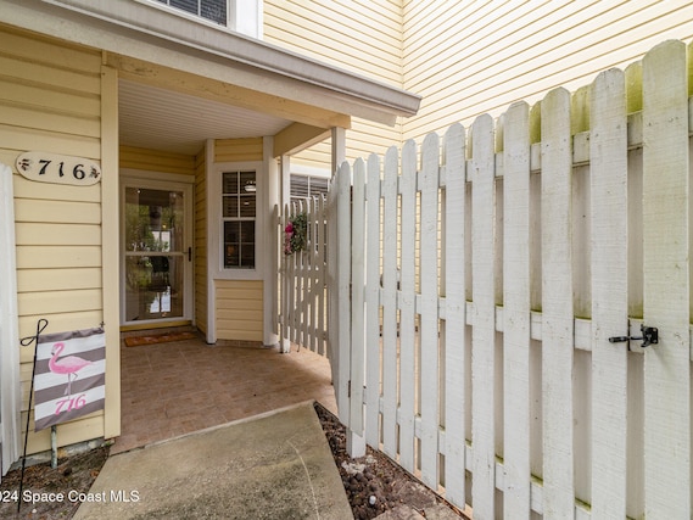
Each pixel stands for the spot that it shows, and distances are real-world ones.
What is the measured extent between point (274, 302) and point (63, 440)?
259cm

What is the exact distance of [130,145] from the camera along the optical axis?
17.8 ft

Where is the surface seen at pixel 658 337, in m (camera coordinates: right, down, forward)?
(0.87, 0.22, 0.92)

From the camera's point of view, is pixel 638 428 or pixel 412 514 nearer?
pixel 638 428

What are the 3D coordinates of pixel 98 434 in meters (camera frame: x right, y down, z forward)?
(-1.70, 1.20, 2.47)

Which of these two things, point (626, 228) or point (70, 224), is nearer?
point (626, 228)

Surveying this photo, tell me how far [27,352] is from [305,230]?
2508mm

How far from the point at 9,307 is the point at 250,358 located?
2530mm

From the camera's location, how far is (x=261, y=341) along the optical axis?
485cm

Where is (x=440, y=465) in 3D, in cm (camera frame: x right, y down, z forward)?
(46, 100, 167)

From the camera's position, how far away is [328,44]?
16.9ft

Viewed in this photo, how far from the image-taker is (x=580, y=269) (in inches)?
44.8

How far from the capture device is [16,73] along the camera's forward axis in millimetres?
2283

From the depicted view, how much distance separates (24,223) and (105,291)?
0.61m

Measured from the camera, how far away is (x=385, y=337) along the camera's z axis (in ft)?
6.48

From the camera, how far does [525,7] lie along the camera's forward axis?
401cm

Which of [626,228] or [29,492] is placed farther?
[29,492]

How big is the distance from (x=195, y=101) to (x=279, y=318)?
268cm

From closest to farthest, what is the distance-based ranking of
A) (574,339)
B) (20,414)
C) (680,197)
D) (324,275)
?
(680,197), (574,339), (20,414), (324,275)

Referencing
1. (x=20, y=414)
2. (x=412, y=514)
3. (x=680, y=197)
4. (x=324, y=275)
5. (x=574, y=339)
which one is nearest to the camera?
(x=680, y=197)

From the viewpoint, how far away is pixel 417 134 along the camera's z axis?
5.65 metres

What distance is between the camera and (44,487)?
208 cm

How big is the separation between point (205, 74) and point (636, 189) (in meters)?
2.47
